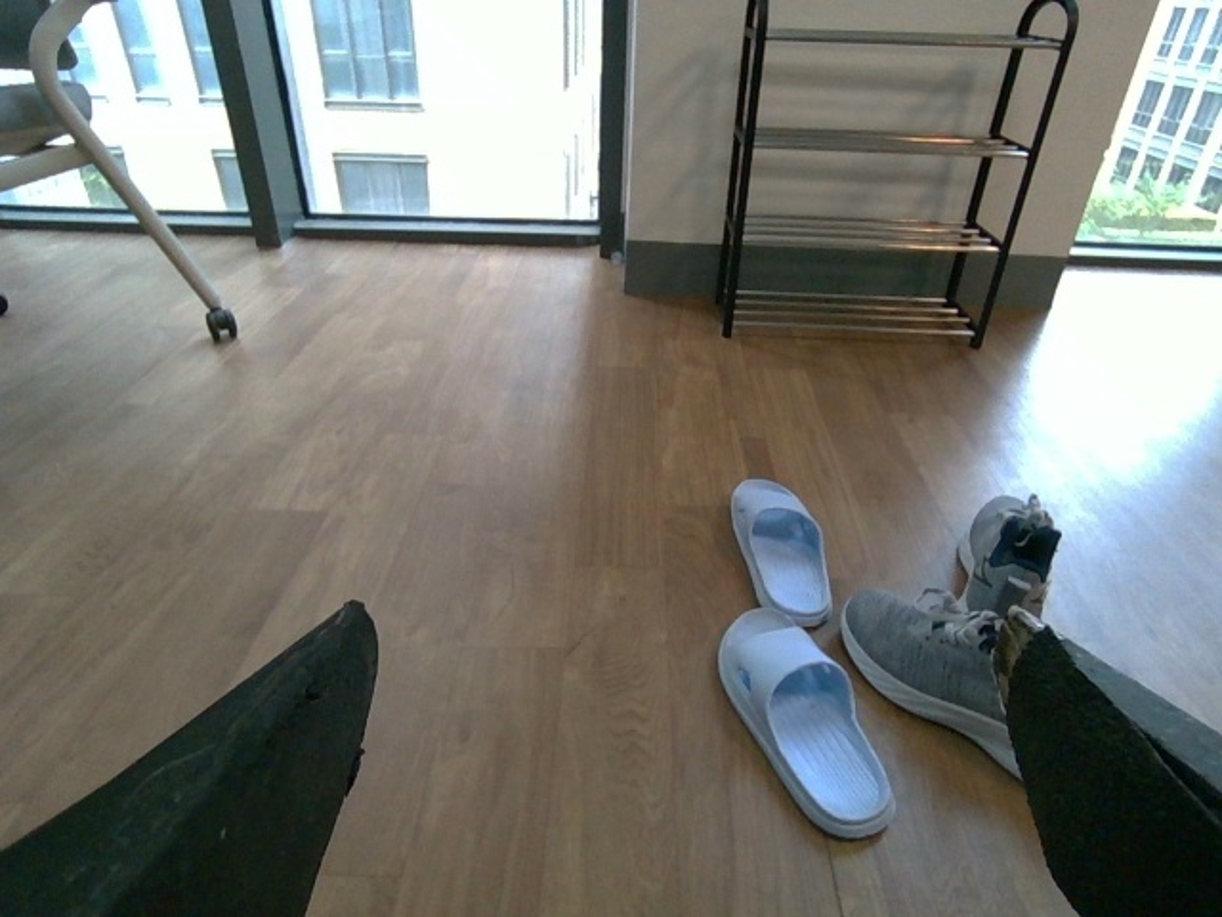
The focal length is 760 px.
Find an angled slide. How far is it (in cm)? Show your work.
Pixel: (791, 692)
Edge pixels: (741, 616), (881, 830)
Size in the image = √((881 - 741)² + (830 - 616)²) = 256 px
Physical size ≈ 22.6 cm
Depth = focal length × physical size / size in the image = 760 × 22.6 / 256 = 67.1 cm
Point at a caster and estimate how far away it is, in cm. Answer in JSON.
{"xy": [218, 319], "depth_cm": 144.4}
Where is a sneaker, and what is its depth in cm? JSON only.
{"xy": [927, 660], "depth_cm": 70.7}
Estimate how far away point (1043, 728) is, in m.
0.09
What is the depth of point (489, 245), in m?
1.98
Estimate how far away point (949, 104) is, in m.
1.38
